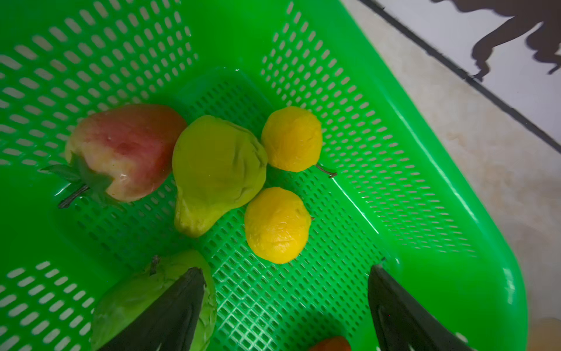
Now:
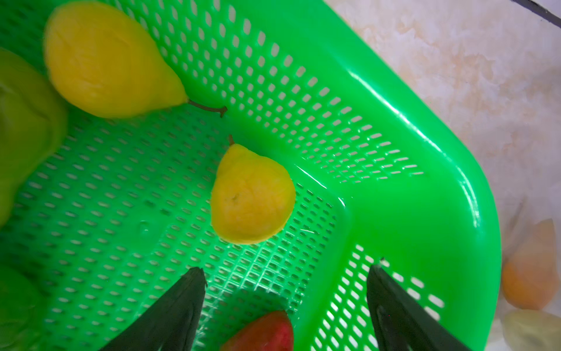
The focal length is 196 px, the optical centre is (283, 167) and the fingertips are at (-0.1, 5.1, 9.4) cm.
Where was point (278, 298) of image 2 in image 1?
[340, 326]
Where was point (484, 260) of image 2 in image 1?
[516, 330]
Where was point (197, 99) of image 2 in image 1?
[321, 164]
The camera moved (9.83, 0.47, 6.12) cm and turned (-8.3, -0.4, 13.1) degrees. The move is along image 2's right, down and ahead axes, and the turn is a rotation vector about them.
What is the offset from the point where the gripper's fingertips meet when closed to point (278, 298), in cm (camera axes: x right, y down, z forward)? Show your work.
In image 1: (340, 326)
Lens distortion: small
Corrected for the turn = (340, 326) rotated by (8.3, 0.4, -13.1) degrees = (365, 269)
Parallax in x = 365 - 278 = 87 px
Pixels from centre = 365 - 283 = 82 px
Depth = (focal length * move right - pixels from centre * move ahead) / parallax = (196 * 9.83 - 82 * 6.12) / 87 = (1926.68 - 501.84) / 87 = 1424.84 / 87 = 16.4 cm
Right of the camera ~ -0.4 cm
Down from the camera ~ 10.3 cm
From the fingertips = (right, down, depth) - fingertips = (-0.4, 10.3, 16.4) - (-0.1, 5.1, 9.4) = (-0.3, 5.2, 7.0) cm
Between the fingers? no
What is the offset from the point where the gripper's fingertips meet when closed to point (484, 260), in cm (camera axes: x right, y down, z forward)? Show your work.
In image 1: (516, 330)
Lens distortion: small
Corrected for the turn = (516, 330) rotated by (8.3, 0.4, -13.1) degrees = (526, 238)
Parallax in x = 526 - 484 = 42 px
Pixels from centre = 526 - 283 = 243 px
Depth = (focal length * move right - pixels from centre * move ahead) / parallax = (196 * 9.83 - 243 * 6.12) / 42 = (1926.68 - 1487.16) / 42 = 439.52 / 42 = 10.5 cm
Right of the camera ~ 10.8 cm
Down from the camera ~ 4.7 cm
From the fingertips = (right, down, depth) - fingertips = (10.8, 4.7, 10.5) - (-0.1, 5.1, 9.4) = (10.9, -0.4, 1.1) cm
Between the fingers? no
